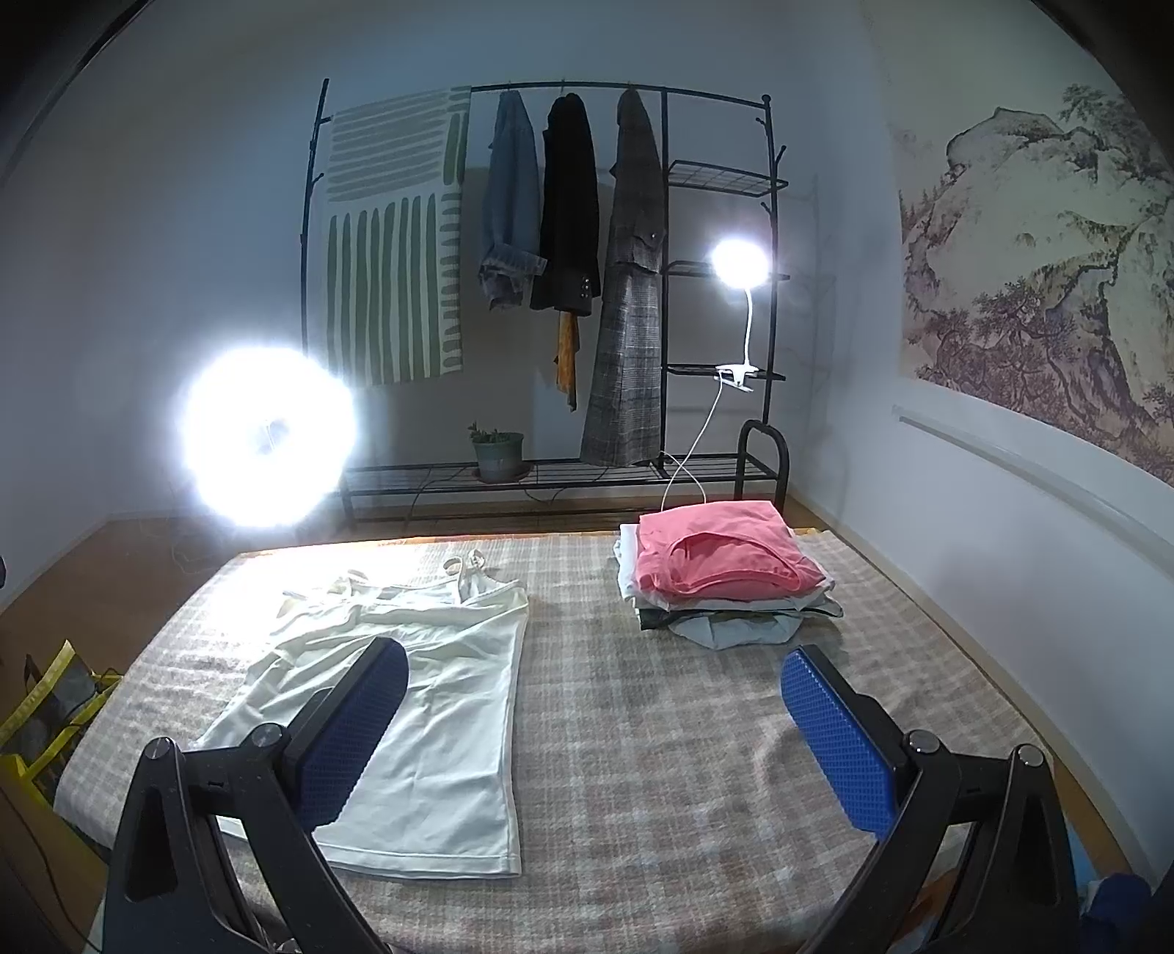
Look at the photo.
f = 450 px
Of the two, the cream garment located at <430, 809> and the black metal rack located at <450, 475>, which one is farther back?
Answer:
Probably the black metal rack.
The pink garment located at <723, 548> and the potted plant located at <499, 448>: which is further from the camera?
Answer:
the potted plant
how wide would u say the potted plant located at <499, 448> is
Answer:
It's about 14 cm across.
